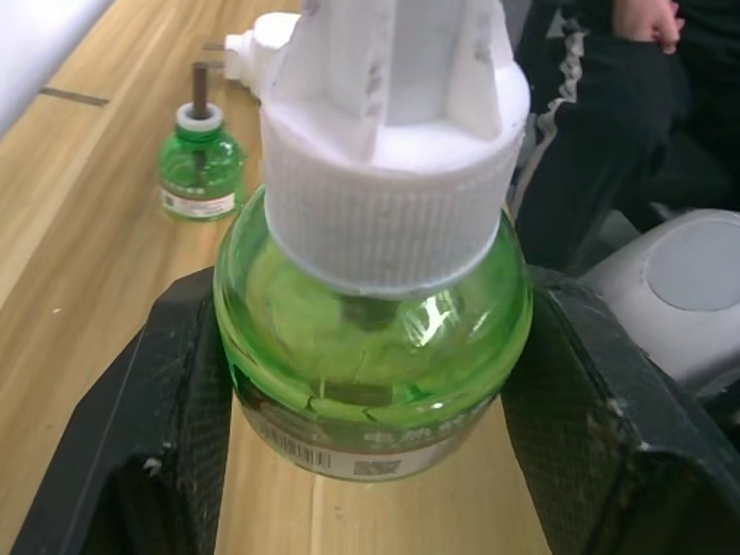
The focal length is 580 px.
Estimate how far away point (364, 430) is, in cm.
6.7
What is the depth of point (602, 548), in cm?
6.3
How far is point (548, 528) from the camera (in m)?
0.071
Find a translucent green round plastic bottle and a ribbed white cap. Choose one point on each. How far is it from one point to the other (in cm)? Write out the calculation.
Translucent green round plastic bottle: pixel (366, 389), depth ~ 6.6 cm
Ribbed white cap: pixel (395, 102), depth ~ 5.5 cm
Offset across the image ~ 3.0 cm
Depth offset = 6.6 - 5.5 = 1.1 cm
Straight-line distance = sqrt(offset across the image**2 + depth offset**2) = sqrt(3.0**2 + 1.1**2) = 3.2 cm
